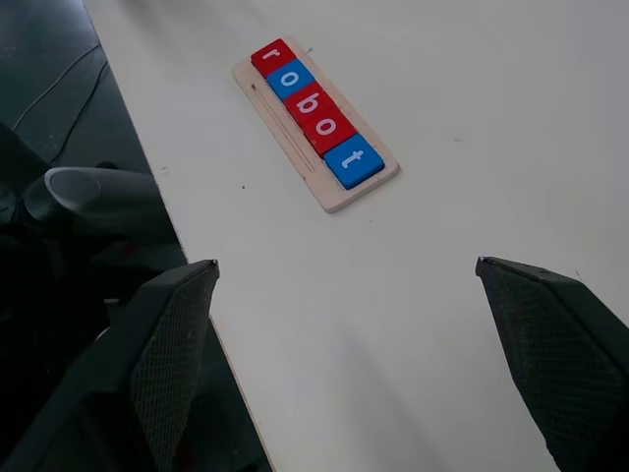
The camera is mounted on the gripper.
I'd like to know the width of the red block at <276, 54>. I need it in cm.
It's about 3.3 centimeters across.
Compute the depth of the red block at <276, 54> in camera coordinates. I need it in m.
Estimated at 0.323 meters.
